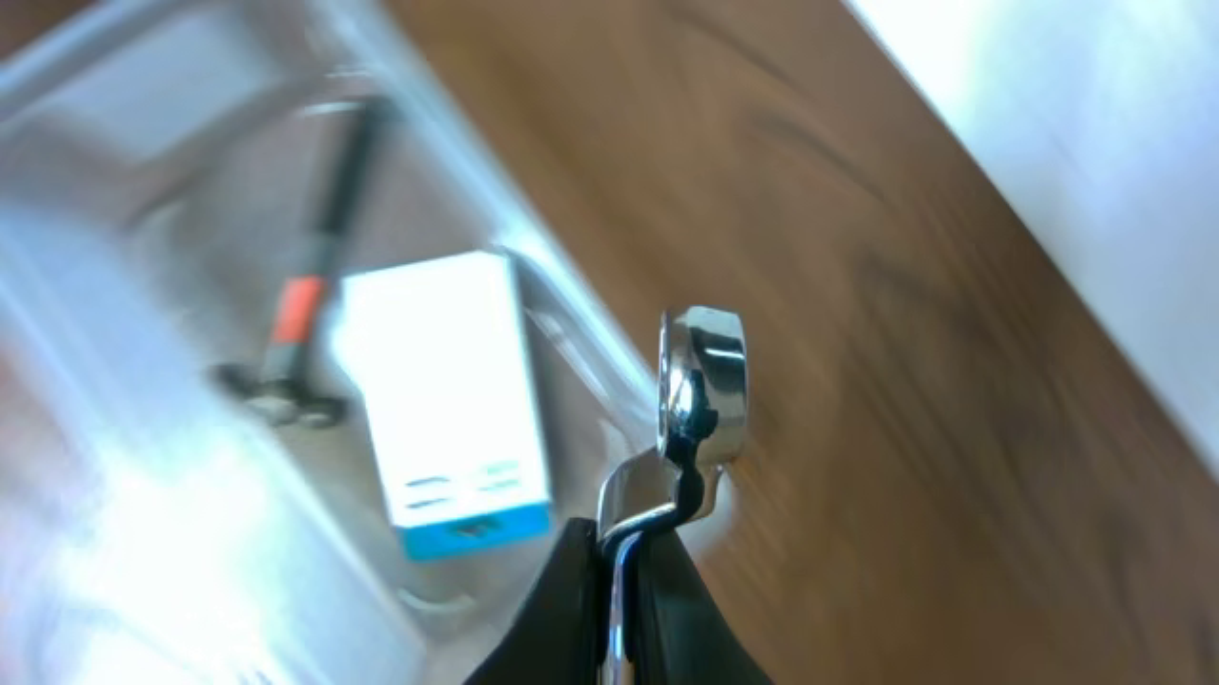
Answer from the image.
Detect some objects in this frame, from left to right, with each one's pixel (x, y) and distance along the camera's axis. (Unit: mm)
- clear plastic container: [162, 164]; 346 mm
- black and orange tool: [280, 391]; 339 mm
- white and blue box: [435, 351]; 320 mm

